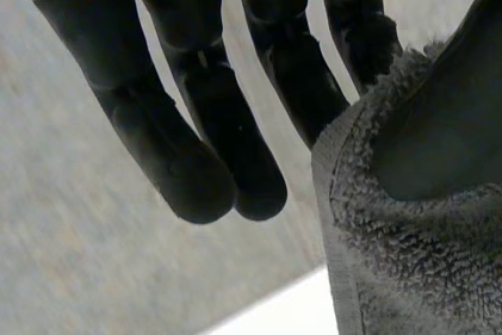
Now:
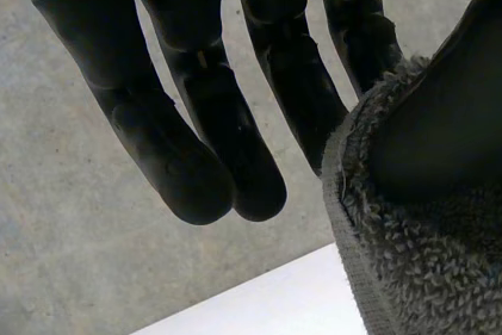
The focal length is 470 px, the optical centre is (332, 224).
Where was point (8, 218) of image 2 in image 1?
out of view
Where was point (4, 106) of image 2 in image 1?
out of view
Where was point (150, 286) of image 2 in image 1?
out of view
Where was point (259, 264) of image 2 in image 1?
out of view
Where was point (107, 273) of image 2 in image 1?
out of view
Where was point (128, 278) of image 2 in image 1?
out of view
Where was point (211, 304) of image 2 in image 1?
out of view
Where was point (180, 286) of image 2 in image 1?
out of view
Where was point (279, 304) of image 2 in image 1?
out of view
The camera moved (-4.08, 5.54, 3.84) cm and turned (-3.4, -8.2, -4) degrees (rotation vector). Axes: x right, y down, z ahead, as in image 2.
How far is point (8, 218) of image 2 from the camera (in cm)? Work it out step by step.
Match in image 1: out of view, so can't triangulate
Depth by eye ~ 54.8 cm
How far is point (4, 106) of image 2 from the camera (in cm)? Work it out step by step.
Match in image 1: out of view, so can't triangulate
Depth by eye ~ 52.2 cm
